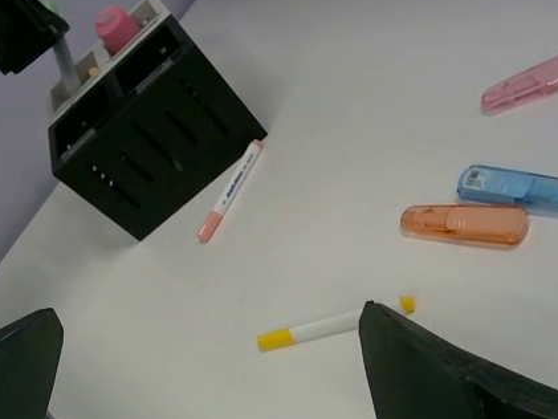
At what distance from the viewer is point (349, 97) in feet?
1.754

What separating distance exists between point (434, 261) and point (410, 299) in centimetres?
3.4

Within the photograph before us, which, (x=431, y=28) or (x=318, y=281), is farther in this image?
(x=431, y=28)

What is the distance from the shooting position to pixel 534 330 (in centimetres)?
31.4

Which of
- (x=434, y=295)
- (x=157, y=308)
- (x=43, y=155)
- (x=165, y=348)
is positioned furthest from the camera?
(x=43, y=155)

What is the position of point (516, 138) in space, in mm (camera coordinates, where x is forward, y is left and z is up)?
(402, -172, 51)

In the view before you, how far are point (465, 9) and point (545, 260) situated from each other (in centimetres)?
28.3

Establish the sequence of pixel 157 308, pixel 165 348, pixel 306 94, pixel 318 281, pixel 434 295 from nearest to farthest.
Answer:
1. pixel 434 295
2. pixel 318 281
3. pixel 165 348
4. pixel 157 308
5. pixel 306 94

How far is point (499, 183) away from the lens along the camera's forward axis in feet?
1.215

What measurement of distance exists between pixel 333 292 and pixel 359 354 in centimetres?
5.8

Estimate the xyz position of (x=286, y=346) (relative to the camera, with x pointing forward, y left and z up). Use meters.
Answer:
(0.397, -0.006, -0.105)

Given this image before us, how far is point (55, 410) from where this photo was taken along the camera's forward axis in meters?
0.496

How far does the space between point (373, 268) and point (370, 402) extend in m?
0.102

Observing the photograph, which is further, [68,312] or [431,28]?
[68,312]

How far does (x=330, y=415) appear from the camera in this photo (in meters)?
0.346

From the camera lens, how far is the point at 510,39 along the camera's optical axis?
1.523 feet

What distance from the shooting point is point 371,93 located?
1.706ft

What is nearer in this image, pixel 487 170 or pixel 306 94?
pixel 487 170

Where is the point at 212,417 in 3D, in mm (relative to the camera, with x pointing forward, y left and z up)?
(394, 51, -162)

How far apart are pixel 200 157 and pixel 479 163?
0.274 meters

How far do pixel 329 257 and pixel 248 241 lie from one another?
3.65 inches

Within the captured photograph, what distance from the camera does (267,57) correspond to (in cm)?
66.7

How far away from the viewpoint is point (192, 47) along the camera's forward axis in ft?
1.596
